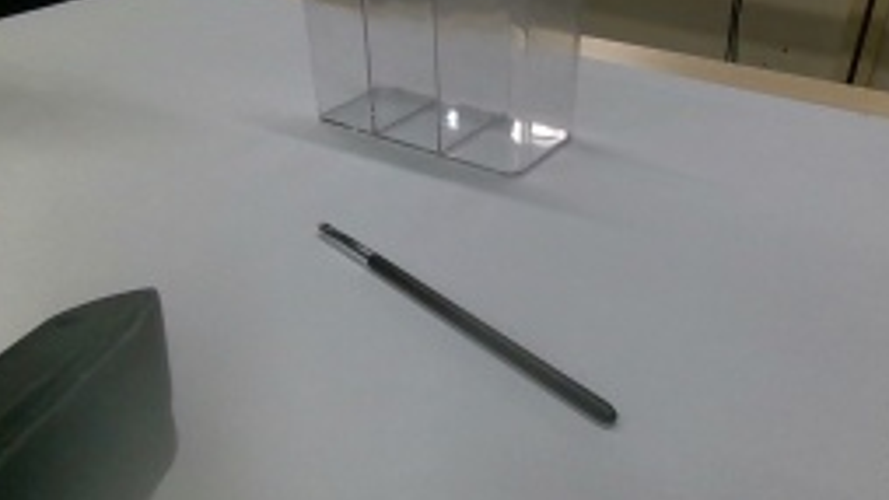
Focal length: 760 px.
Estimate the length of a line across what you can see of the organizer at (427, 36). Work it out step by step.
True span ≈ 13.2 cm
Endpoints: (308, 27), (577, 48)
Span in pixels = sqrt((577 - 308)^2 + (48 - 27)^2) = 270 px
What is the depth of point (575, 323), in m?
0.26
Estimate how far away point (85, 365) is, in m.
0.07
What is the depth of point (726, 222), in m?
0.31
